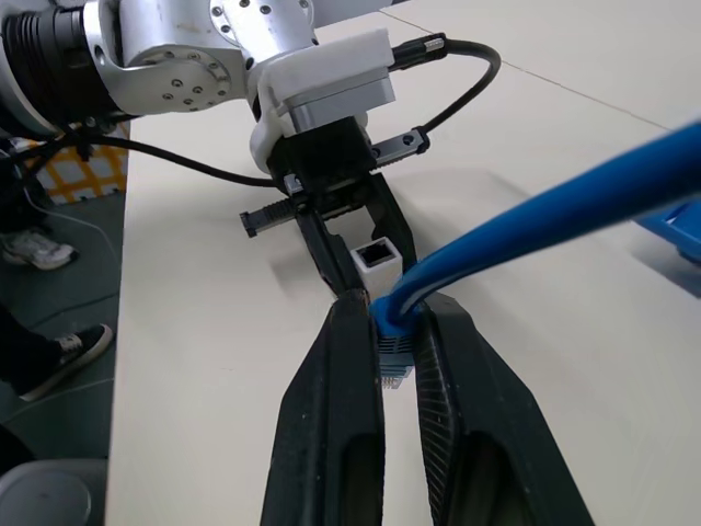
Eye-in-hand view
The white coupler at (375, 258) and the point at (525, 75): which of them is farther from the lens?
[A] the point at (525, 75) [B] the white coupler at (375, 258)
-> [A] the point at (525, 75)
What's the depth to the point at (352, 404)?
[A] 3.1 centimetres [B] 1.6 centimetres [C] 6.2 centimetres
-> [C] 6.2 centimetres
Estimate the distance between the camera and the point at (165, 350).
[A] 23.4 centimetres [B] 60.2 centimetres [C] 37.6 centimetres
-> [A] 23.4 centimetres
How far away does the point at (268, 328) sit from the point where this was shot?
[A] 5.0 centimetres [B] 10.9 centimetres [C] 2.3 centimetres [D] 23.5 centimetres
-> [D] 23.5 centimetres
